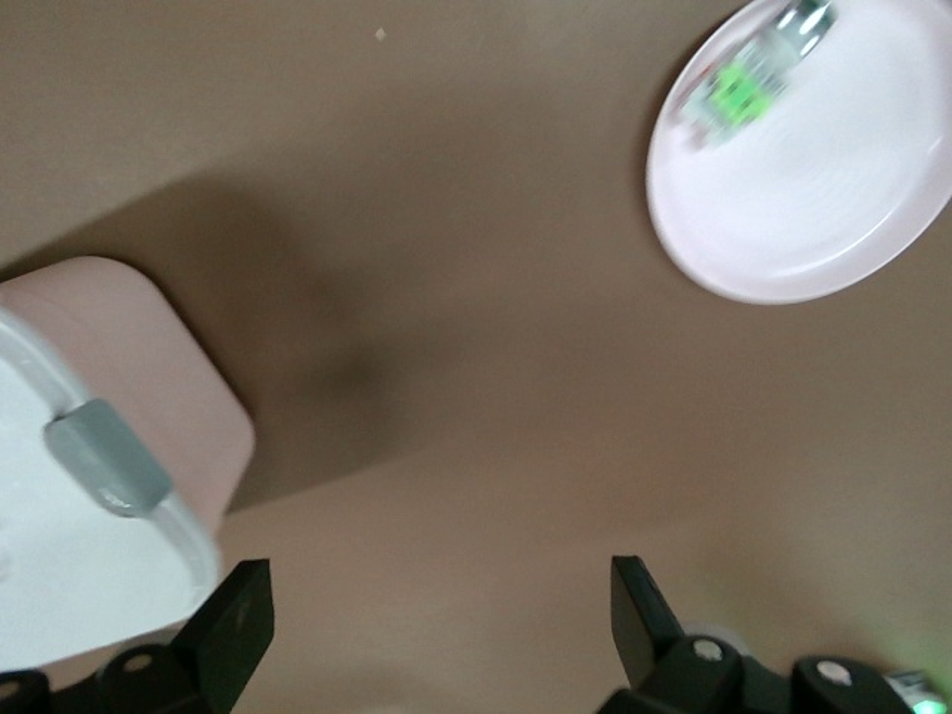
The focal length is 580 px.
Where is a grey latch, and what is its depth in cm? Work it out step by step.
Position in the image: (104, 454)
Opposite edges: (67, 414), (151, 510)
Apparent span = sqrt((151 - 67)^2 + (510 - 414)^2) = 128 px
True span ≈ 6.5 cm
Depth = focal length * true span / apparent span = 580 * 6.5 / 128 = 29.5 cm
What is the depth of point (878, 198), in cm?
36.1
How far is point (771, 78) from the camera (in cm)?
30.8
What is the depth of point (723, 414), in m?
0.443
